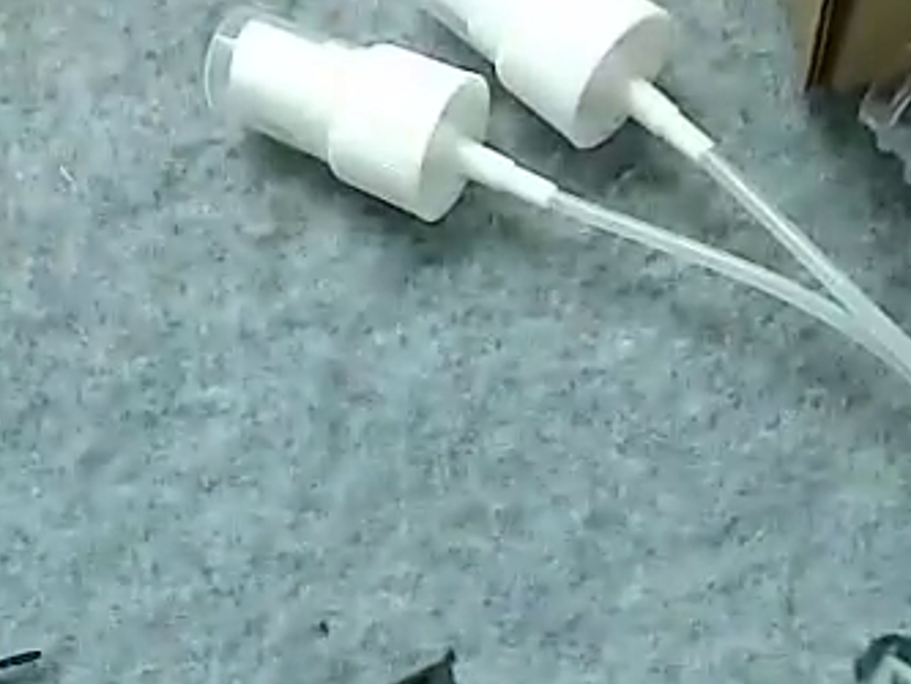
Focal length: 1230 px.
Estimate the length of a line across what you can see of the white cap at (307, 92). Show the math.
Physical size ≈ 4.4 cm
Edge pixels: (209, 55), (459, 151)
Size in the image = √((459 − 209)² + (151 − 55)²) = 268 px
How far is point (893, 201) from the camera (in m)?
0.19
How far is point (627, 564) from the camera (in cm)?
19.0
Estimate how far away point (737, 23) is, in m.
0.20
